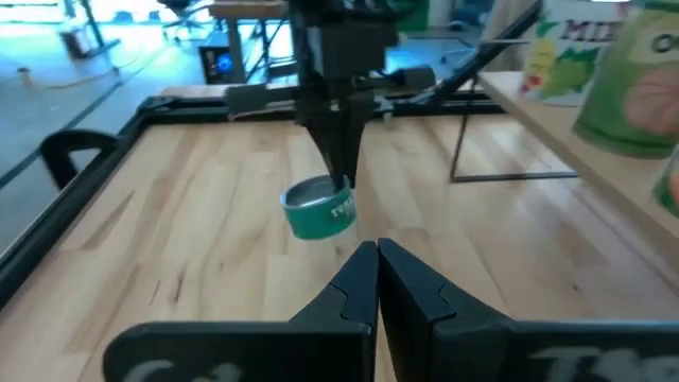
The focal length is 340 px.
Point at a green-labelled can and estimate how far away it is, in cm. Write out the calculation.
Pixel: (628, 121)
Opposite edges: (627, 24), (627, 154)
Apparent size = 154 − 24 = 130 px
Physical size ≈ 8.5 cm
Distance = focal length × physical size / apparent size = 340 × 8.5 / 130 = 22.2 cm
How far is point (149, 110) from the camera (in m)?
0.592
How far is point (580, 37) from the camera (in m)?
0.278
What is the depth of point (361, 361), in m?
0.037
